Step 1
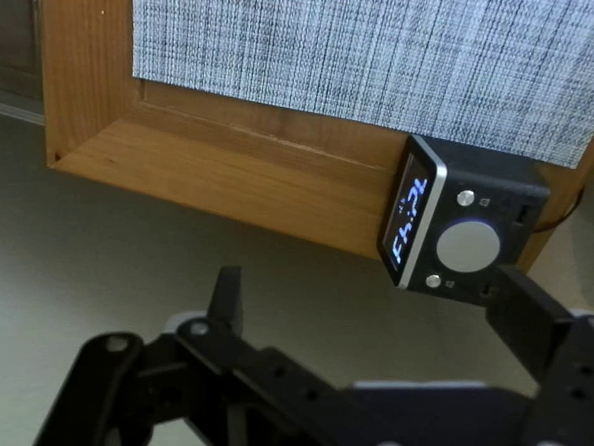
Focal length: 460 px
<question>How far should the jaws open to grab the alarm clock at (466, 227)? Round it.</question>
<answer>10 cm.</answer>
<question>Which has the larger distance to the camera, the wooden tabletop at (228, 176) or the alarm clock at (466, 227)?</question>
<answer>The wooden tabletop.</answer>
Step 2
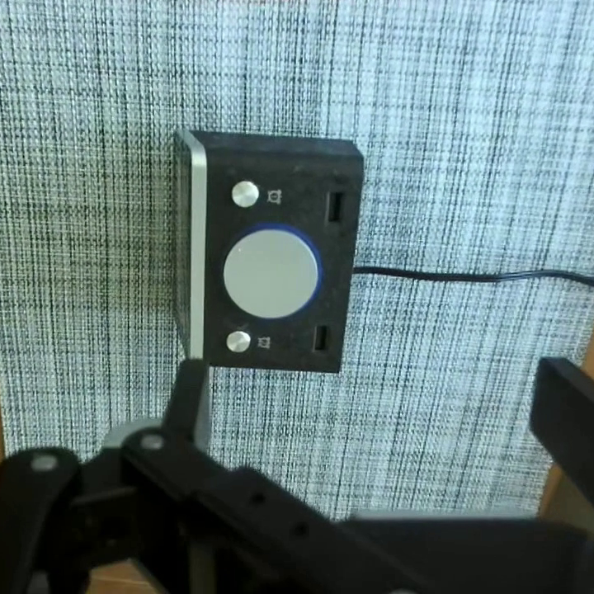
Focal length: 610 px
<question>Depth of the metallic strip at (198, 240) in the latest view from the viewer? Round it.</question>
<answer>25 cm.</answer>
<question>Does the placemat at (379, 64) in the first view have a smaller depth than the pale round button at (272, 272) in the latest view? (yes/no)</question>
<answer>No.</answer>
